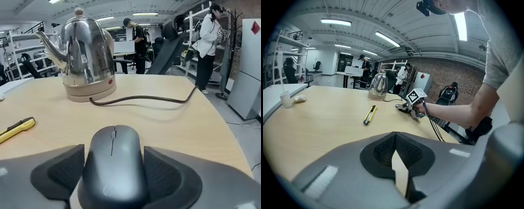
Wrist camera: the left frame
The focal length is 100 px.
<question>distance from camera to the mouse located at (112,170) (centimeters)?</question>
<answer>7.6</answer>
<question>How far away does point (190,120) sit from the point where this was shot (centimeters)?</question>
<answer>16.6</answer>
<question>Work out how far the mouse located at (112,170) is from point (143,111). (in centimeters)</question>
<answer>12.9</answer>
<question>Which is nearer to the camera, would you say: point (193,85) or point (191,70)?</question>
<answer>point (193,85)</answer>
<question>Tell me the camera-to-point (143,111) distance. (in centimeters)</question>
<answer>19.1</answer>
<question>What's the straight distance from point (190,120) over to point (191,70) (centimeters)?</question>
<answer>350.0</answer>
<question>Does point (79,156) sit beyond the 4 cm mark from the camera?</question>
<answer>yes</answer>
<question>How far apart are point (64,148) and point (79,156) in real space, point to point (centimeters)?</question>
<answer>1.7</answer>
